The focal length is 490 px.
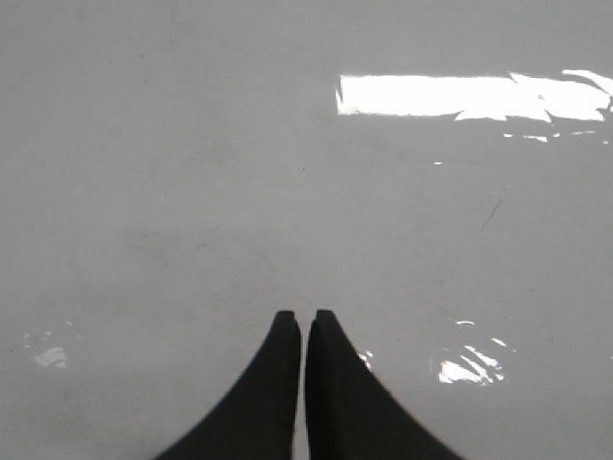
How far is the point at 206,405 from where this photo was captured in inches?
8.16

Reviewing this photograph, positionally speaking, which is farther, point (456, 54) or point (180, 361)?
point (456, 54)

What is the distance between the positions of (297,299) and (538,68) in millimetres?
157

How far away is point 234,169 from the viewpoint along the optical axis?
0.219 meters

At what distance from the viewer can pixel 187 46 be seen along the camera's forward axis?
23.0 centimetres

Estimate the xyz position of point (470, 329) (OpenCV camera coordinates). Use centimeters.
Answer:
(6.9, 4.2, 21.0)

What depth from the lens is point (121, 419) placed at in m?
0.203

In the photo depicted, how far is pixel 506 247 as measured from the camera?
8.46 inches

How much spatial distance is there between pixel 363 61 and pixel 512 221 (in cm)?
10.1

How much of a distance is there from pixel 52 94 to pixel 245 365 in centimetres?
15.1

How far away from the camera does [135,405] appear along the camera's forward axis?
0.204m

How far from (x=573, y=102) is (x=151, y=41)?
0.658 feet

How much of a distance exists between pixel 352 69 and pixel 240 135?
0.205 ft

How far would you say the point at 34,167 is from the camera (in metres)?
0.217

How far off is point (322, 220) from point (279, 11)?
0.348 feet

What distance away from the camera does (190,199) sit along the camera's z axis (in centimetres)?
21.6

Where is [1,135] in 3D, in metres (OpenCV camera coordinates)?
(-0.137, -0.043, 0.220)

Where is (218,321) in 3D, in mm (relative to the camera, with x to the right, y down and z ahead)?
(-37, 39, 209)

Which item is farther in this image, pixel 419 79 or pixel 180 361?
pixel 419 79

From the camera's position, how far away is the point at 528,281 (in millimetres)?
212
